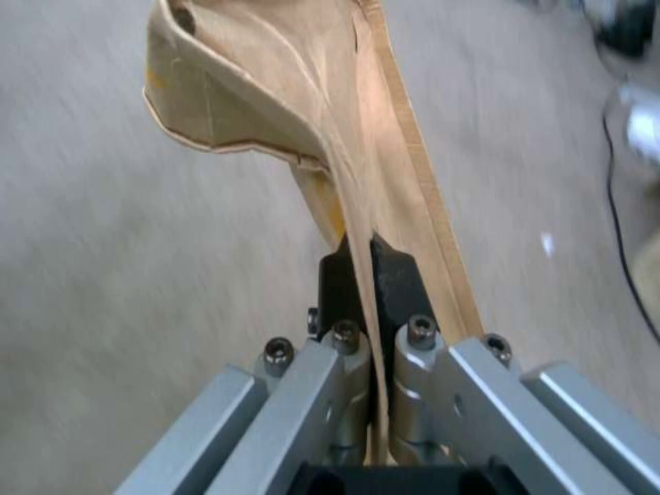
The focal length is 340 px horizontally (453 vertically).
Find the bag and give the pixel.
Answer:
(289,90)

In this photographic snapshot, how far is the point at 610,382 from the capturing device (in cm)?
53.6
